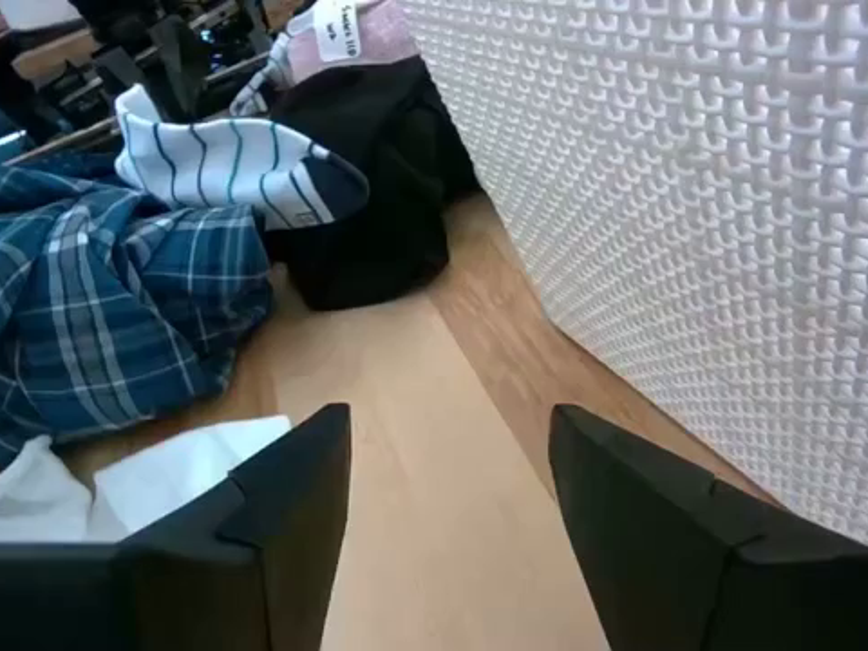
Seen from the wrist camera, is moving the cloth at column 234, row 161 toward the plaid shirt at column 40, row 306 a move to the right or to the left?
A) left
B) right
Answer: A) left
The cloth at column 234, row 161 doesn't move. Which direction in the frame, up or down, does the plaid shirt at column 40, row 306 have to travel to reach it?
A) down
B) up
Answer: B) up
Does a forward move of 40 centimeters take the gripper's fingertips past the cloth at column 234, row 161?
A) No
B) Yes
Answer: B) Yes
